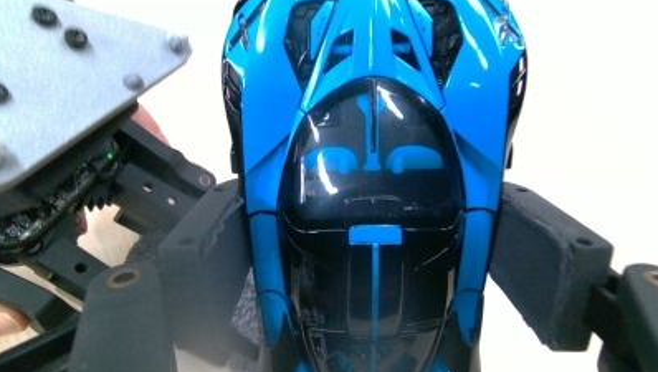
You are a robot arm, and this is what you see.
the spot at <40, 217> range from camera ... 4.3 in.
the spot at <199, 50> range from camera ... 11.3 in.
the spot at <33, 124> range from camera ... 2.9 in.
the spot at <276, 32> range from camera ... 2.7 in.
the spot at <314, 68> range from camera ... 2.7 in.
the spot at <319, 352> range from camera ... 3.3 in.
